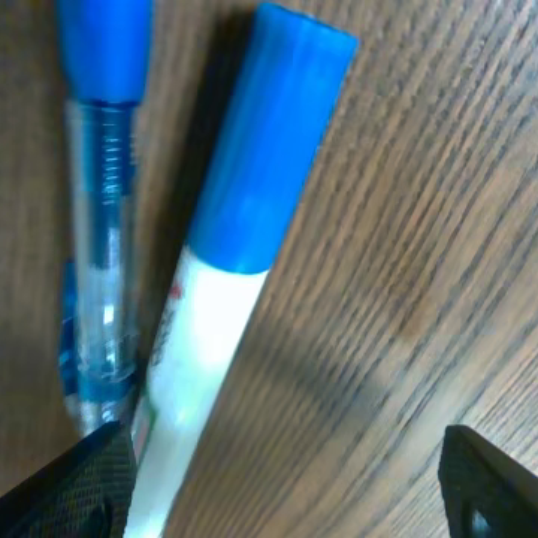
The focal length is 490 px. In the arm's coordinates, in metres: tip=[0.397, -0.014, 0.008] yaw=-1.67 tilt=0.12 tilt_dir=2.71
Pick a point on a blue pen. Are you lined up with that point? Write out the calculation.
Blue pen: at (105, 24)
Where the gripper would land: (291, 379)
Error right in the image ≈ -0.025 m
Error up in the image ≈ 0.074 m
Image right, in the arm's axes = (cos(yaw), sin(yaw)) = (cos(-1.67), sin(-1.67)) = (-0.099, -0.995)
Image up, in the arm's axes = (-sin(yaw), cos(yaw)) = (0.995, -0.099)
Move = error right · image right + error up · image up = -0.025 · (-0.099, -0.995) + 0.074 · (0.995, -0.099) = (0.076, 0.018) m
New position = tip + move = (0.397, -0.014) + (0.076, 0.018) = (0.473, 0.004) m
Distance to move = √(0.076² + 0.018²) = 0.078 m
Lined up (within 0.02 m)? 0.078 ≥ 0.02, so no
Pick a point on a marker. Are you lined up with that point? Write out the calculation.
Marker: at (301, 51)
Where the gripper would land: (291, 379)
Error right in the image ≈ 0.001 m
Error up in the image ≈ 0.070 m
Image right, in the arm's axes = (cos(yaw), sin(yaw)) = (cos(-1.67), sin(-1.67)) = (-0.099, -0.995)
Image up, in the arm's axes = (-sin(yaw), cos(yaw)) = (0.995, -0.099)
Move = error right · image right + error up · image up = 0.001 · (-0.099, -0.995) + 0.070 · (0.995, -0.099) = (0.070, -0.008) m
New position = tip + move = (0.397, -0.014) + (0.070, -0.008) = (0.467, -0.022) m
Distance to move = √(0.070² + (-0.008)²) = 0.070 m
Lined up (within 0.02 m)? 0.070 ≥ 0.02, so no
